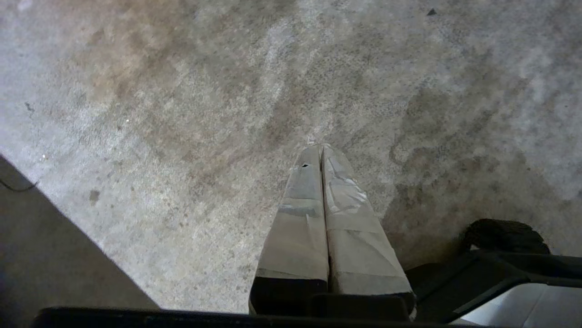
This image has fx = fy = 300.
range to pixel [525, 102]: 51 cm
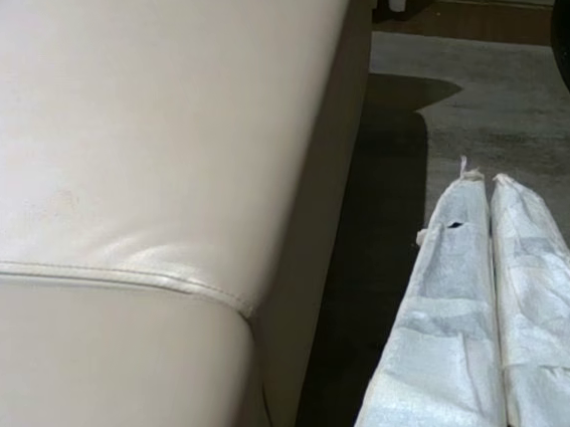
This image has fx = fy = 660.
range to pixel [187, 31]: 69 cm
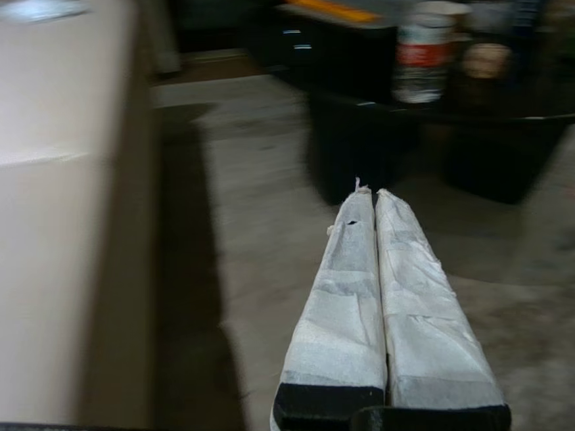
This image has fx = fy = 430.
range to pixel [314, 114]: 99 cm
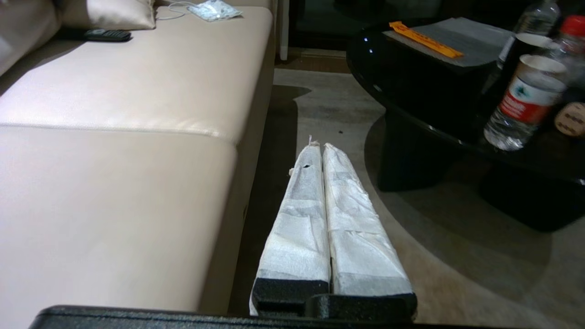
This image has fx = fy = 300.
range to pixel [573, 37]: 41 cm
